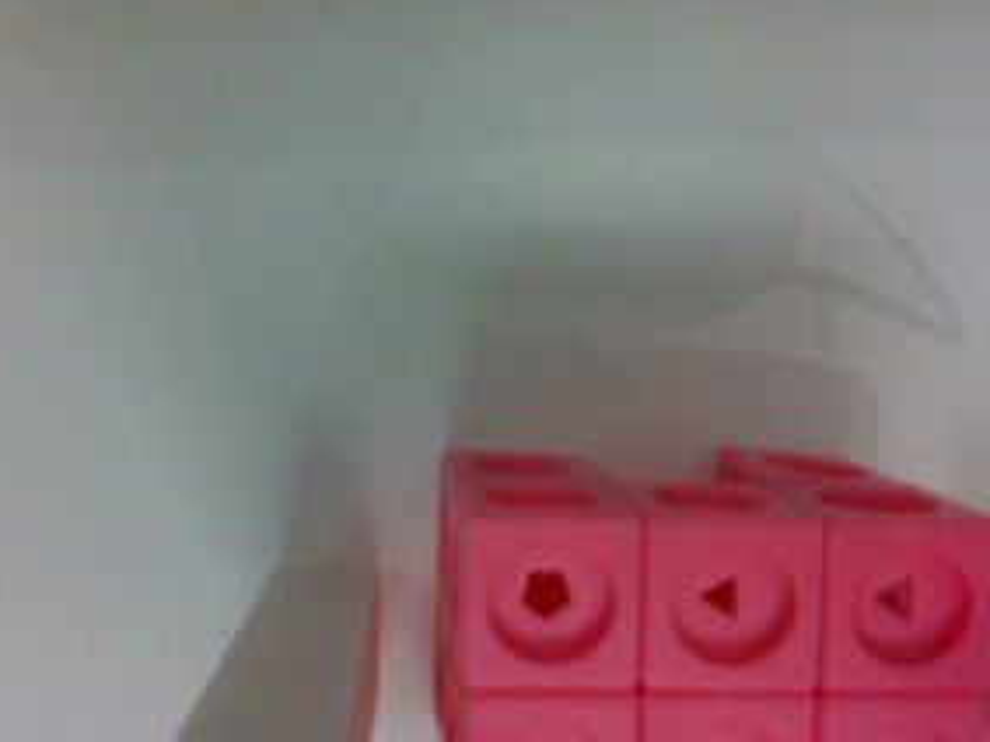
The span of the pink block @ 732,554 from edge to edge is 1.9 centimetres.
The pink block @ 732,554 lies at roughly 11.7 centimetres from the camera.
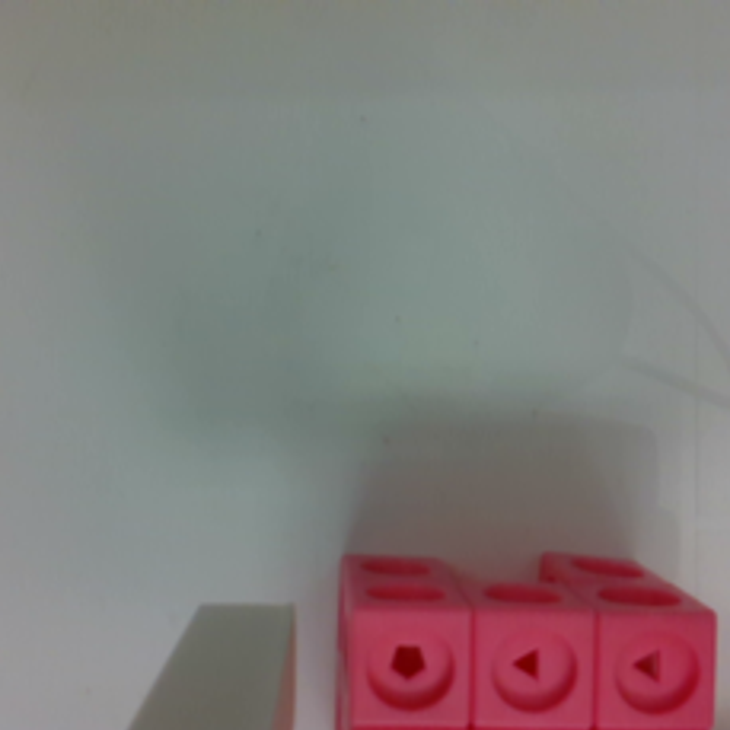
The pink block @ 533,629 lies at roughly 15.7 centimetres from the camera.
